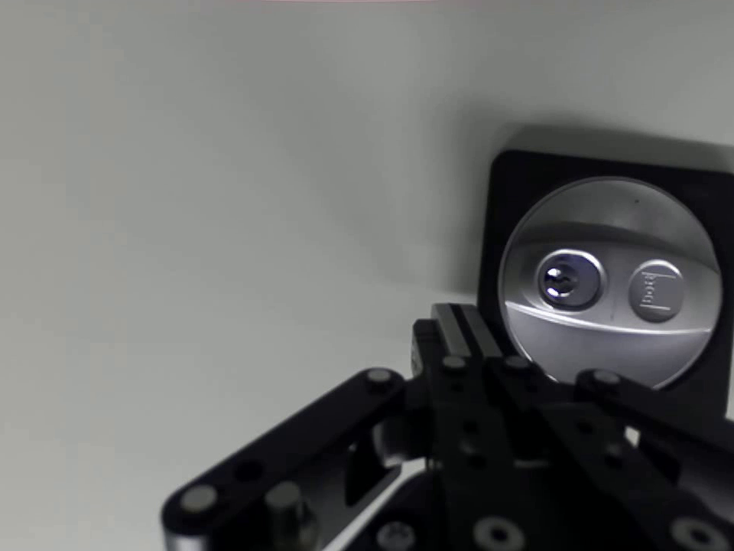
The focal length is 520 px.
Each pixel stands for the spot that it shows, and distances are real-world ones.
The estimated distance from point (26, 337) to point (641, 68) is 246 millimeters.
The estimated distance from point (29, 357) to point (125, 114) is 100 millimeters.
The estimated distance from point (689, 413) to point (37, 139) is 223 millimeters.
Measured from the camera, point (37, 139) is 193 millimeters away.
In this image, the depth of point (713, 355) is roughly 184 millimeters.
